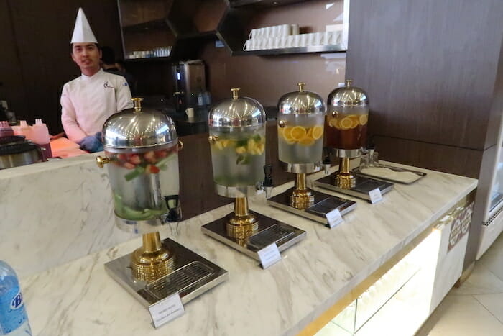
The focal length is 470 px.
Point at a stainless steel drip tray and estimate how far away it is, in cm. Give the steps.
Location: (175, 281)
Edges: (113, 278), (227, 274)
Span in the image = √((227 − 113)² + (278 − 274)²) = 114 px
Real span ≈ 32.9 cm
Distance from the camera = focal length × real span / span in the image = 470 × 32.9 / 114 = 135.6 cm
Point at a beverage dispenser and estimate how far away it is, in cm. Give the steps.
Location: (148, 203)
Edges: (132, 99), (162, 298)
Span in the image = √((162 − 132)² + (298 − 99)²) = 201 px
Real span ≈ 57.4 cm
Distance from the camera = focal length × real span / span in the image = 470 × 57.4 / 201 = 134.2 cm
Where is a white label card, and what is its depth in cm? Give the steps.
Location: (166, 310)
Edges: (151, 319), (181, 300)
Span in the image = √((181 − 151)² + (319 − 300)²) = 36 px
Real span ≈ 9.4 cm
Distance from the camera = focal length × real span / span in the image = 470 × 9.4 / 36 = 122.7 cm
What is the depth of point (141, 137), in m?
1.28
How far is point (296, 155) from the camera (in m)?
1.78
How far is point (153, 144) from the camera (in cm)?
130.0
